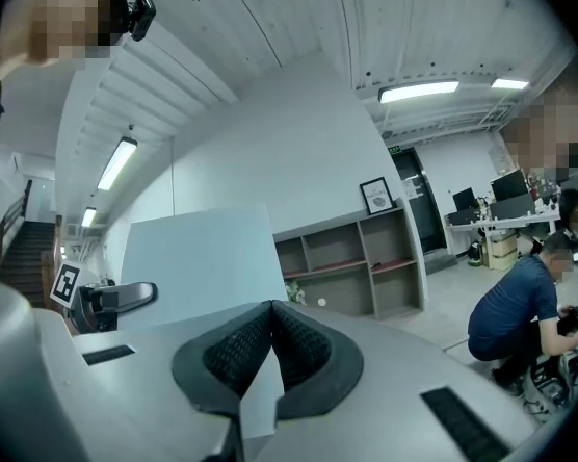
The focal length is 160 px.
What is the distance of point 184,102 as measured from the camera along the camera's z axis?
4.010 feet

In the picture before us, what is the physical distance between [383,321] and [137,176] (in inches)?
144.00

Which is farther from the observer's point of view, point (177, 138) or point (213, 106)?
point (177, 138)

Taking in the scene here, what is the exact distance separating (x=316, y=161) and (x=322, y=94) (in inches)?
24.43

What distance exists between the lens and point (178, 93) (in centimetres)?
107.4

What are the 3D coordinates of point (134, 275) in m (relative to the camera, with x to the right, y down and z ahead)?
(-0.210, 0.063, 0.154)

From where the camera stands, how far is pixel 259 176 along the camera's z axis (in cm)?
114.1

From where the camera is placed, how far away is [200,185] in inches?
53.31

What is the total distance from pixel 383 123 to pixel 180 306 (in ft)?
9.939

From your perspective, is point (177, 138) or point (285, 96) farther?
point (177, 138)

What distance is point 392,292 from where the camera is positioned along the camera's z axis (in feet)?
2.730

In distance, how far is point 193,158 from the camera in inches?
55.63

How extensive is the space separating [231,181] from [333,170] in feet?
2.684

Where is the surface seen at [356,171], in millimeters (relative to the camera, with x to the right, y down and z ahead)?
(429, -375, 925)

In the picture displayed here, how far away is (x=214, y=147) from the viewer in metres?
1.319

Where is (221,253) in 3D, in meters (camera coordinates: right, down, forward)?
(-0.088, 0.030, 0.193)

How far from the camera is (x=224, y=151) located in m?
1.272

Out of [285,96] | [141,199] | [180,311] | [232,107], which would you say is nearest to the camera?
[180,311]

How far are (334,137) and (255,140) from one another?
2.079ft

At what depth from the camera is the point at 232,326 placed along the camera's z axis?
0.073 meters

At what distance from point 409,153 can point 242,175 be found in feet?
12.305

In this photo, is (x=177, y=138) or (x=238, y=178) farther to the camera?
(x=177, y=138)

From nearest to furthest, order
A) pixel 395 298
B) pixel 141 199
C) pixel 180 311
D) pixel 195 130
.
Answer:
pixel 180 311
pixel 395 298
pixel 195 130
pixel 141 199
